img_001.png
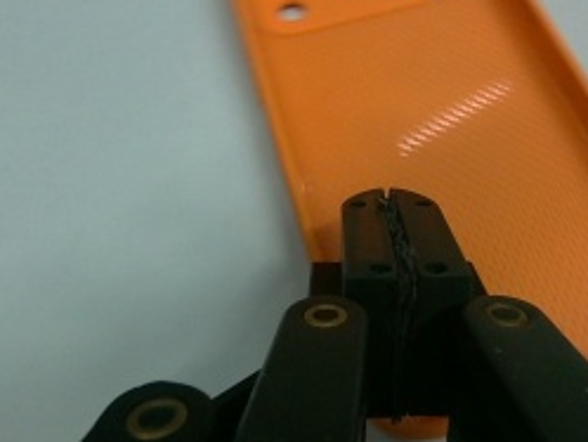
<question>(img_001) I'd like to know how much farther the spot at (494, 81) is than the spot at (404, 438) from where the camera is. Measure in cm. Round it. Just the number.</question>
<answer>4</answer>
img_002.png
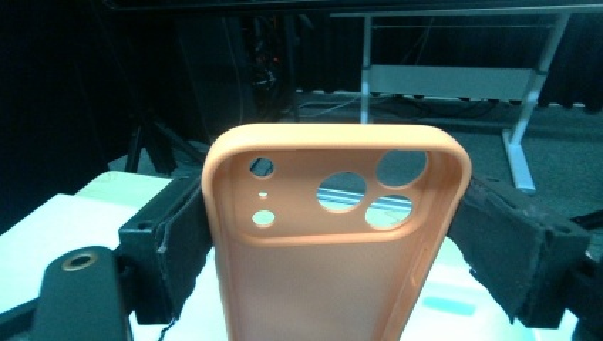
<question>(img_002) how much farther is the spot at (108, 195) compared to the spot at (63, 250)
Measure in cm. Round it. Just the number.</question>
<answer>12</answer>
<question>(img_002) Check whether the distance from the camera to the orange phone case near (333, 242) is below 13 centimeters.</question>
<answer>Yes</answer>
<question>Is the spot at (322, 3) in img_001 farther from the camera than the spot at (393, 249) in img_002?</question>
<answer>Yes</answer>
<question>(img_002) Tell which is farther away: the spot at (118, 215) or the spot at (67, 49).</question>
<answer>spot at (67, 49)</answer>
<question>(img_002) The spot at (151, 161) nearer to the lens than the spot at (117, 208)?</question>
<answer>No</answer>
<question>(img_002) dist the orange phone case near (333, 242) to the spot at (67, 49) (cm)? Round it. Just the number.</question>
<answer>145</answer>
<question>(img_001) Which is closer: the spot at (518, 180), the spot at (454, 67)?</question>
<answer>spot at (518, 180)</answer>
